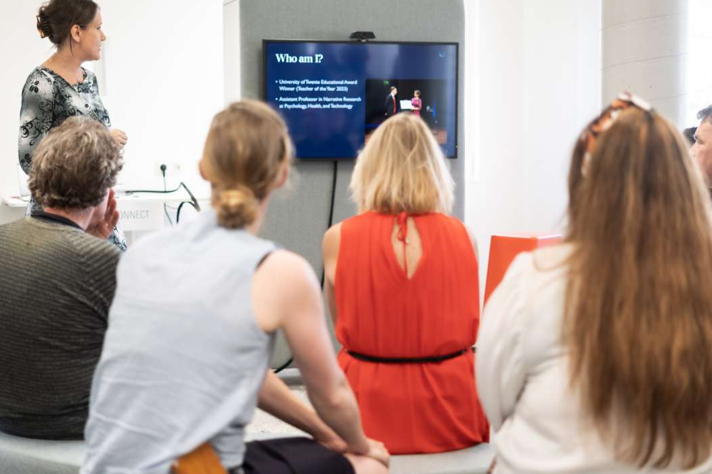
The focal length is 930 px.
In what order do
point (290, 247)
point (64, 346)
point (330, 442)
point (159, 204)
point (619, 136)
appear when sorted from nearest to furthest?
point (619, 136) → point (330, 442) → point (64, 346) → point (290, 247) → point (159, 204)

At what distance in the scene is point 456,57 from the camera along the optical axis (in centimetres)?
378

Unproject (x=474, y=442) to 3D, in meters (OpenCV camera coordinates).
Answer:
(0.31, 0.55, 2.48)

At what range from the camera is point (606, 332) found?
141 cm

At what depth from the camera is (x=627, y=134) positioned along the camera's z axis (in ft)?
4.74

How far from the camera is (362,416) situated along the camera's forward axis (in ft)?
7.79

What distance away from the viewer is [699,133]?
3243 millimetres

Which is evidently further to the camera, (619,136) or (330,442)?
(330,442)

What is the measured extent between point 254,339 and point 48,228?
0.91 metres

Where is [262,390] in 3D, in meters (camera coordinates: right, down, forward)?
(-0.19, 0.31, 1.85)

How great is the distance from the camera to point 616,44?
15.8ft

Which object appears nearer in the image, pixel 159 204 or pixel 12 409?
pixel 12 409

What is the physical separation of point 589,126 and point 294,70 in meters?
2.20

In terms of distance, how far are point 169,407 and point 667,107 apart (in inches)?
152

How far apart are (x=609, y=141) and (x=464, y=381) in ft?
3.53

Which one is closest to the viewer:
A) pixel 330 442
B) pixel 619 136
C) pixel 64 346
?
pixel 619 136

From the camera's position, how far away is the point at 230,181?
62.5 inches

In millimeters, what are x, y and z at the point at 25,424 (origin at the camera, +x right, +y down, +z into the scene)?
(-821, 466, 2307)

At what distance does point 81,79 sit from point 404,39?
4.22ft

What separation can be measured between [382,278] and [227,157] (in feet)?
2.62

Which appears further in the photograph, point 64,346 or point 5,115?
point 5,115

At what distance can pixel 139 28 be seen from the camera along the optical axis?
6.20m

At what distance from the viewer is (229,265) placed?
4.83 ft
